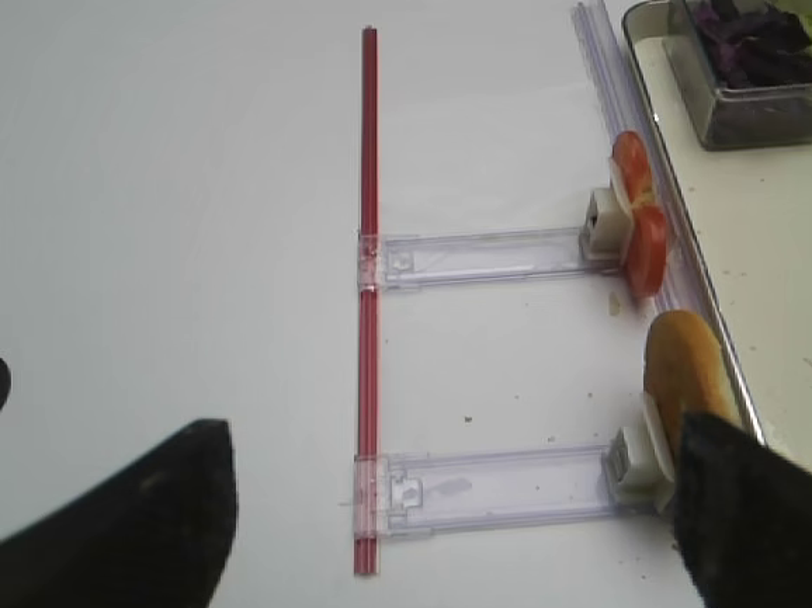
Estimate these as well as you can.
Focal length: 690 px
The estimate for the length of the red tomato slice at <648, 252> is 0.048 m.
